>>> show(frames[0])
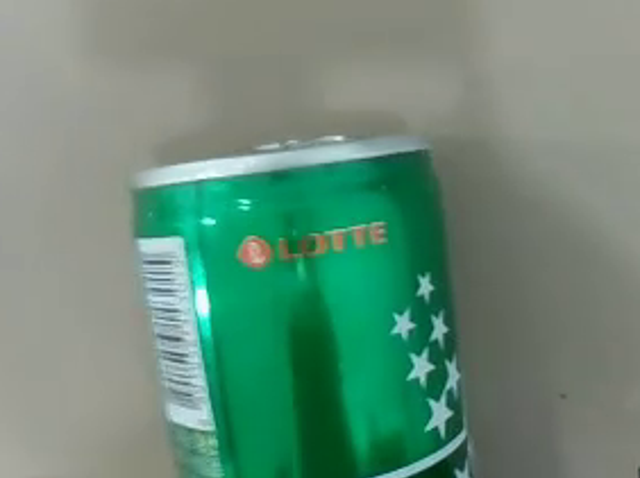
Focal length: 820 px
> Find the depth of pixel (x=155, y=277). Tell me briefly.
Pixel (x=155, y=277) has a depth from the camera of 12.5 centimeters.
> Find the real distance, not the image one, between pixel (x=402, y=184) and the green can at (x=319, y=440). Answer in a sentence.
The Euclidean distance from pixel (x=402, y=184) to the green can at (x=319, y=440) measures 4.0 centimeters.
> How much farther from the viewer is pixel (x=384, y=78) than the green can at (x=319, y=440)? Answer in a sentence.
The camera's distance to pixel (x=384, y=78) is greater than its distance to the green can at (x=319, y=440) by 4.2 centimeters.
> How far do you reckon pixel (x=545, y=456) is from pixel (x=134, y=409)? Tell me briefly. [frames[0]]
Between pixel (x=545, y=456) and pixel (x=134, y=409), the distance is 8.9 centimeters.
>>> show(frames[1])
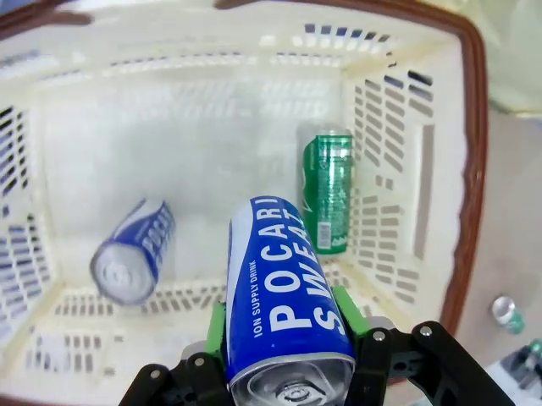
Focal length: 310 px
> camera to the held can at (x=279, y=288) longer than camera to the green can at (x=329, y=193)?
No
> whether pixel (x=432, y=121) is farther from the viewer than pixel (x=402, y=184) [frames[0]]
Yes
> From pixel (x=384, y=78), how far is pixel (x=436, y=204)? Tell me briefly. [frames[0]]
The Euclidean distance from pixel (x=384, y=78) to pixel (x=436, y=204) measures 4.0 centimeters.
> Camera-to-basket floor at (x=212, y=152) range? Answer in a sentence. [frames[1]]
The basket floor at (x=212, y=152) is at a depth of 32.1 centimeters.
